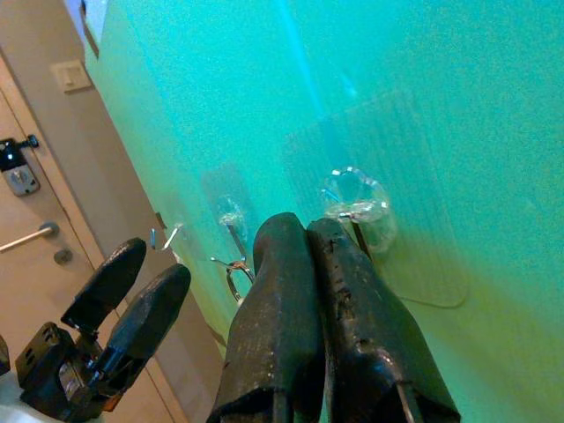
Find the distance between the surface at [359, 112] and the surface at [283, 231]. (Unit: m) That's roughly 0.045 m.
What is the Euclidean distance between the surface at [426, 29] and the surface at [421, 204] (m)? The distance is about 0.045 m.
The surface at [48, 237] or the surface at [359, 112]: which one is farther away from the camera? The surface at [48, 237], it's more distant.
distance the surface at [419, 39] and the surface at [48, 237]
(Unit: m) roughly 1.012 m
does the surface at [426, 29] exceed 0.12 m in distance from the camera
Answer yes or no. No
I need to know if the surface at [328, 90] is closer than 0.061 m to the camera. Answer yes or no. No
